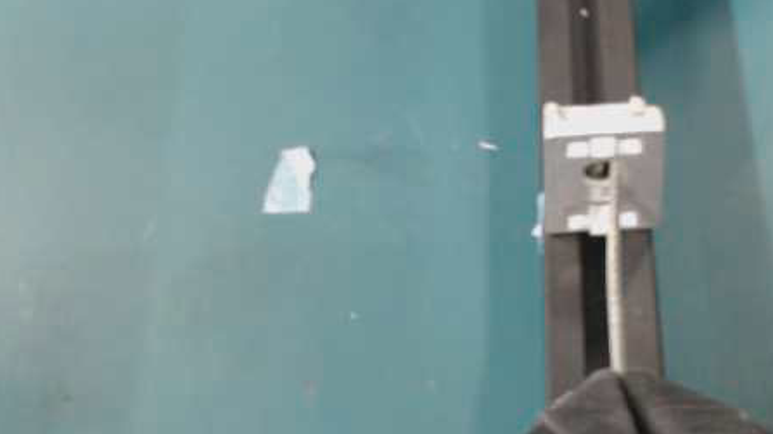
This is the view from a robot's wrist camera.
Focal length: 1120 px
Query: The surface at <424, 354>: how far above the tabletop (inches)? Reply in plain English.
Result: Measured up from the tabletop, the surface at <424, 354> is at 0.0 inches.
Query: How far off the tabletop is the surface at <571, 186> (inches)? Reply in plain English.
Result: The surface at <571, 186> is 2.0 inches above the tabletop.
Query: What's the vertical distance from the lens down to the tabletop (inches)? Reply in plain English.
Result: The lens's height over the tabletop is 8.0 inches.
